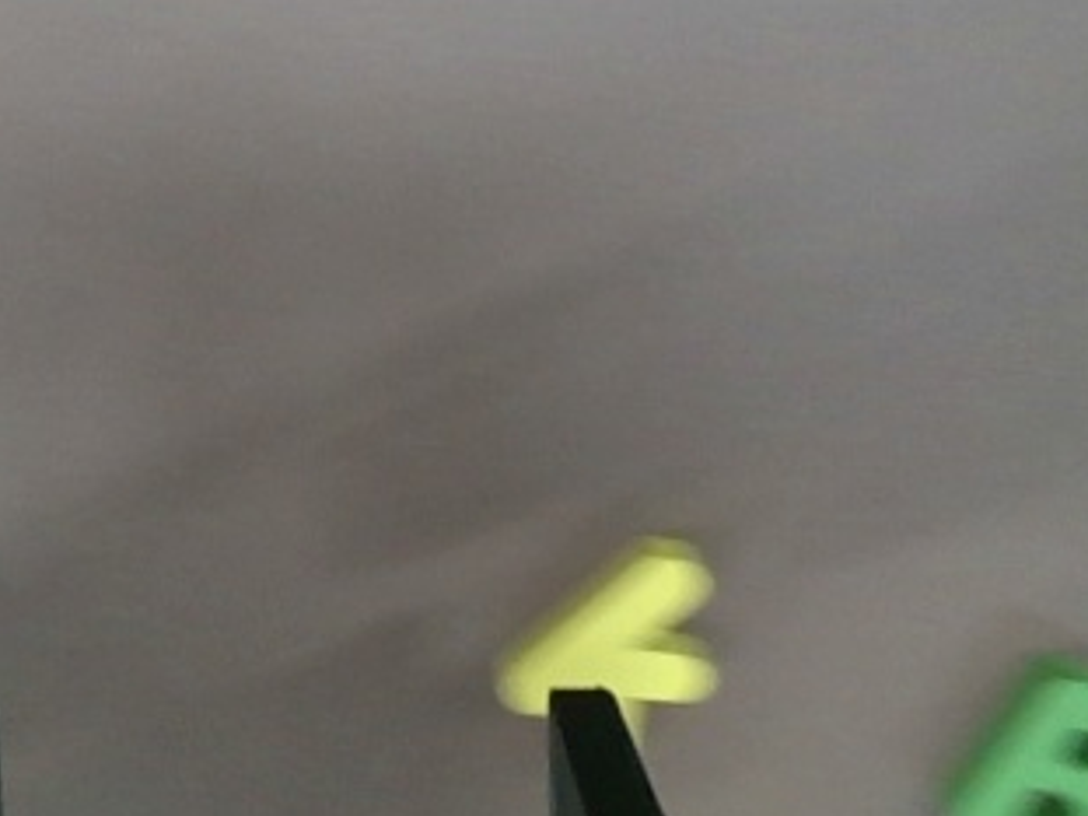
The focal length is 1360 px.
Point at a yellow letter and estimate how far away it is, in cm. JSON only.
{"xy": [613, 639], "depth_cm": 18.6}
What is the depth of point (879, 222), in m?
0.18
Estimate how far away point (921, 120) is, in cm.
17.2
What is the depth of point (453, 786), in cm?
20.2
